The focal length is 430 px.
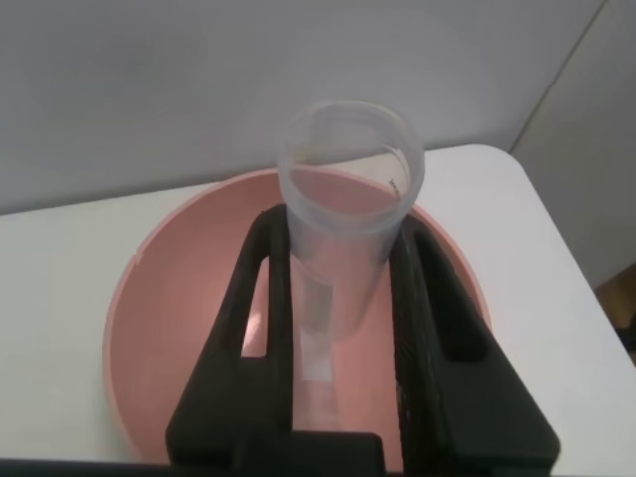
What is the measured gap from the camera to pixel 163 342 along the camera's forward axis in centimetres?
18.7

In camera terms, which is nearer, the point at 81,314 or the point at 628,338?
the point at 81,314

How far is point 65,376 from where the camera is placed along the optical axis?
219mm

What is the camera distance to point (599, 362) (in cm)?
23.7

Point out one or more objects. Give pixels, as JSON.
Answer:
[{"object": "clear empty tube", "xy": [345, 199]}]

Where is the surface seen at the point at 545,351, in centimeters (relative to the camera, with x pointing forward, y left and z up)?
(23.9, -12.5, -6.2)

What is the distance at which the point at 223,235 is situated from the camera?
21.0cm

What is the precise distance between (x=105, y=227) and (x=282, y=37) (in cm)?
15.8

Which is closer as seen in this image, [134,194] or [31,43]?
[31,43]

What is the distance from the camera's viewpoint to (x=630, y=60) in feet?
0.867

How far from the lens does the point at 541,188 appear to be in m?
0.385

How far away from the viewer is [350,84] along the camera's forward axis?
0.247m

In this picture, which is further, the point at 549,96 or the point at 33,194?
the point at 549,96

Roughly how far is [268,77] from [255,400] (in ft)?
0.639

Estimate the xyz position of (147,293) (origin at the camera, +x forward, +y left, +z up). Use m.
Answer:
(0.182, 0.073, -0.024)

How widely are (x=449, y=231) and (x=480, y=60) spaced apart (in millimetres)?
102

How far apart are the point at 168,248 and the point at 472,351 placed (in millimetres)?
144

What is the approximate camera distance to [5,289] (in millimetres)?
242
